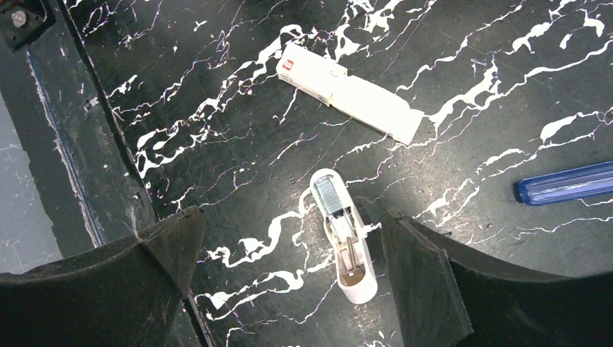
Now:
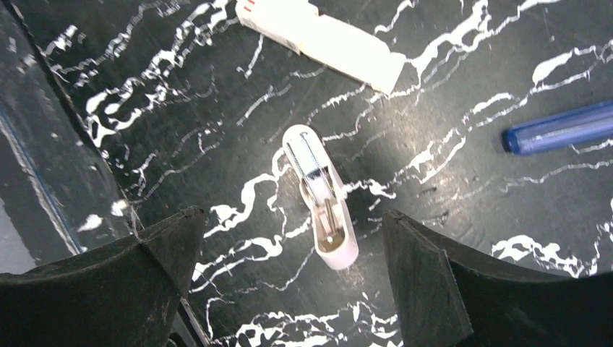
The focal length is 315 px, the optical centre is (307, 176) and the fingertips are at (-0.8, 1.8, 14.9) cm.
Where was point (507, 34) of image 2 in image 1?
[516, 96]
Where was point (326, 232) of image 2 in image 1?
[347, 268]
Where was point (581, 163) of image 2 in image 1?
[591, 216]
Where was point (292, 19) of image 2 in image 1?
[324, 77]
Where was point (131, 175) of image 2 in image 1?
[169, 205]
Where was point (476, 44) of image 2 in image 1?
[487, 104]
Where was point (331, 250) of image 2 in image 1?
[352, 284]
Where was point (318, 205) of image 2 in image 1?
[340, 242]
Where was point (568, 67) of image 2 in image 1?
[573, 127]
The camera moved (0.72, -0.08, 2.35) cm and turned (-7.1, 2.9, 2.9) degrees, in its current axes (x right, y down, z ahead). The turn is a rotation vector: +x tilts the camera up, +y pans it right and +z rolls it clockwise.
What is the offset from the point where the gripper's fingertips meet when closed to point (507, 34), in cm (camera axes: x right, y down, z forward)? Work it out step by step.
In image 1: (516, 96)
Lens distortion: small, but the shift is too small to rely on once the turn is undone
Estimated depth ≈ 21.1 cm
Right of the camera ≈ 13.7 cm
Down from the camera ≈ -9.7 cm
Offset = (right, down, depth) − fingertips = (13.7, -9.7, 21.1) − (-0.8, 1.8, 14.9) = (14.5, -11.5, 6.2) cm
Between the fingers? no
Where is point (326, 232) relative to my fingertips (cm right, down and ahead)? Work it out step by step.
In image 1: (347, 268)
Lens distortion: small
Without the rotation = (347, 268) rotated by (7.1, -2.9, -2.9) degrees = (333, 225)
Shift in x = 333 − 326 = 7 px, too small to triangulate
Estimated depth ≈ 19.7 cm
Right of the camera = (x − centre x) × depth / focal length = (326 − 307) × 19.7 / 315 = 1.2 cm
Down from the camera = (y − centre y) × depth / focal length = (232 − 176) × 19.7 / 315 = 3.5 cm
Offset = (right, down, depth) − fingertips = (1.2, 3.5, 19.7) − (-0.8, 1.8, 14.9) = (2.0, 1.7, 4.8) cm
Between the fingers? no
